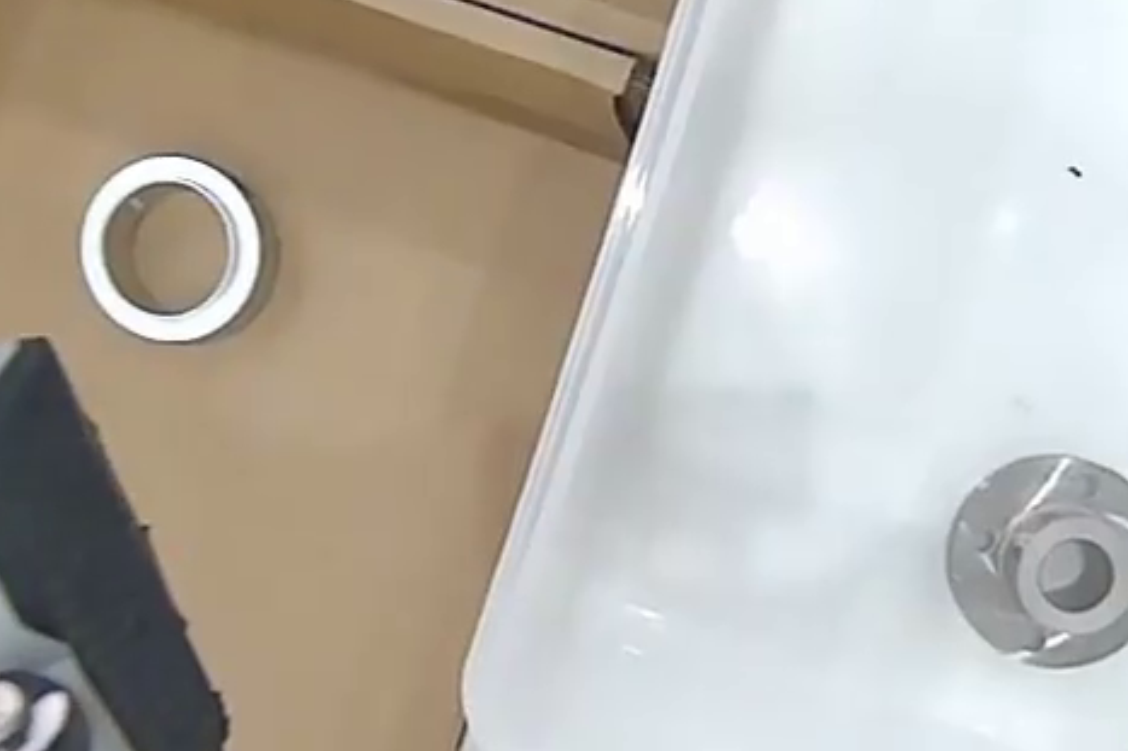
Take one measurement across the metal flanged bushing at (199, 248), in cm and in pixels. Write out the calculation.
Real span ≈ 5.2 cm
Endpoints: (80, 248), (269, 248)
Span in pixels = 269 − 80 = 189 px
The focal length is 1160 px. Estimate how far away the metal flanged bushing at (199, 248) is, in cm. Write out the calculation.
Distance from the camera = focal length × real span / span in pixels = 1160 × 5.2 / 189 = 31.9 cm
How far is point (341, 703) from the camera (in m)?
0.320
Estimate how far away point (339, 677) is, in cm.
32.0
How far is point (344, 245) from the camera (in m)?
0.315
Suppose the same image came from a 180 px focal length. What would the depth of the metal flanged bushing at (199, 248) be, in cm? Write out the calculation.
Distance from the camera = focal length × real span / span in pixels = 180 × 5.2 / 189 = 5.0 cm
